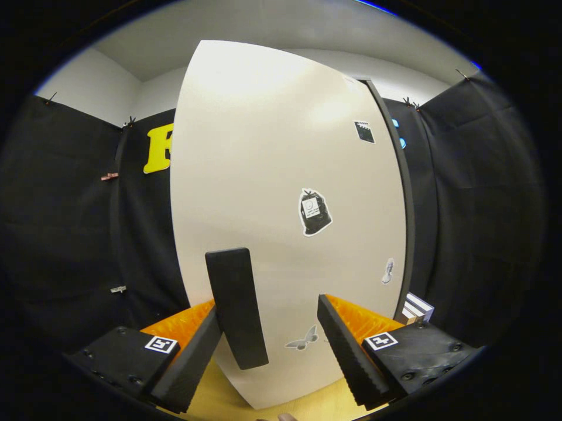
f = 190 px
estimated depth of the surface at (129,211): 79.5 cm
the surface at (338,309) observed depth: 11.6 cm
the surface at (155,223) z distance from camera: 78.2 cm
